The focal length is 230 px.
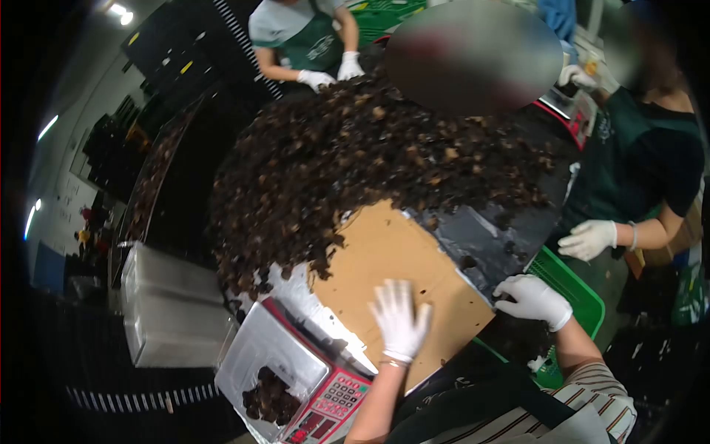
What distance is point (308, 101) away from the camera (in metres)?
0.551

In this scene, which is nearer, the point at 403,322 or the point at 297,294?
the point at 403,322

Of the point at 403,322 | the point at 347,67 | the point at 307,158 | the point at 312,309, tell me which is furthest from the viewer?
the point at 347,67

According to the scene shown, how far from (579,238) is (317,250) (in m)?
0.586

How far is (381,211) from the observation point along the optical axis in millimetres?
531

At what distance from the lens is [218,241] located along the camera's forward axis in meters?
0.552

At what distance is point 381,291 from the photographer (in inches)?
16.96

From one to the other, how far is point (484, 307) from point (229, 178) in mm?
688

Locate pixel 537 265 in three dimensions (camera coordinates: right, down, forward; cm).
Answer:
(62.1, 14.3, 71.0)

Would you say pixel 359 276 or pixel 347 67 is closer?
pixel 359 276

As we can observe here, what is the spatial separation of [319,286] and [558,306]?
0.484 metres

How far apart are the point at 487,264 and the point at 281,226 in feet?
1.580

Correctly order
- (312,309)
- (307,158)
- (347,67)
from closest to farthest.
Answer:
(312,309)
(307,158)
(347,67)

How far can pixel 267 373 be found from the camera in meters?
0.312

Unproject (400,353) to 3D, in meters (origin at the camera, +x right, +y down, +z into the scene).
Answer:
(0.040, 0.213, 0.345)

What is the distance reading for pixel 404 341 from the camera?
0.358 m

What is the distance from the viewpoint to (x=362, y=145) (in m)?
0.515

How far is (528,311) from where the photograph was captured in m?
0.283

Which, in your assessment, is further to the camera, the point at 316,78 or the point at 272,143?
the point at 316,78

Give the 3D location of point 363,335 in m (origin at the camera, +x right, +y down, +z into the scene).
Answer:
(-0.028, 0.228, 0.447)

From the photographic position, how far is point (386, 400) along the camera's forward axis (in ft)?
1.004

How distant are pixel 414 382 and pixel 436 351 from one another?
0.081 meters

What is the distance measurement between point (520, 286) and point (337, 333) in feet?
1.256
